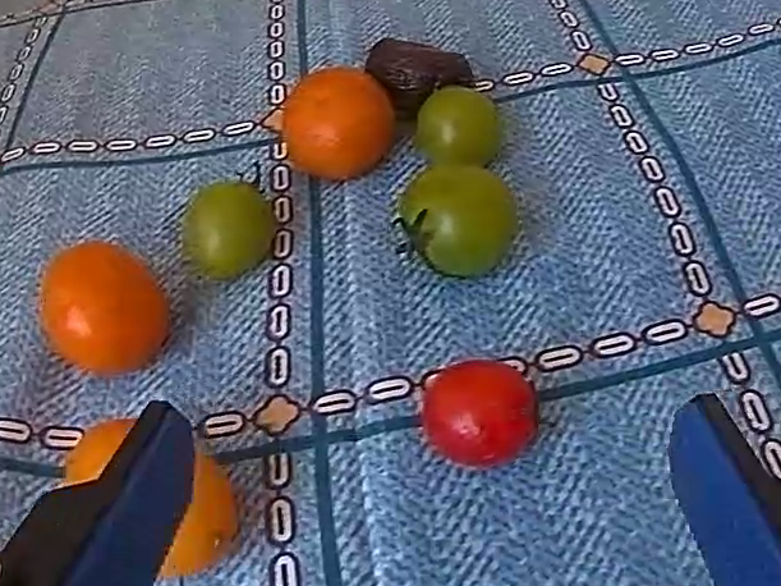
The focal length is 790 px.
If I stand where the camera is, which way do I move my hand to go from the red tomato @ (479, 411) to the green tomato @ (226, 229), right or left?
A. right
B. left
B
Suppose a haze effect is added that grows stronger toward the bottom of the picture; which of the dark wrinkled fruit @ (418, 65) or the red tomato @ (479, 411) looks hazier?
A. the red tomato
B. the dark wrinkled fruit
A
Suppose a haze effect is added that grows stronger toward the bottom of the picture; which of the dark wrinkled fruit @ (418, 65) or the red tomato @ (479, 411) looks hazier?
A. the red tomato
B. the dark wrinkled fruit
A
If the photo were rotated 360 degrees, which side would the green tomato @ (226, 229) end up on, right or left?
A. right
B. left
B
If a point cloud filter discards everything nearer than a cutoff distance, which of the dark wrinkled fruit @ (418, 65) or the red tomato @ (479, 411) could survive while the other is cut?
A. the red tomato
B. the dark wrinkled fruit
B
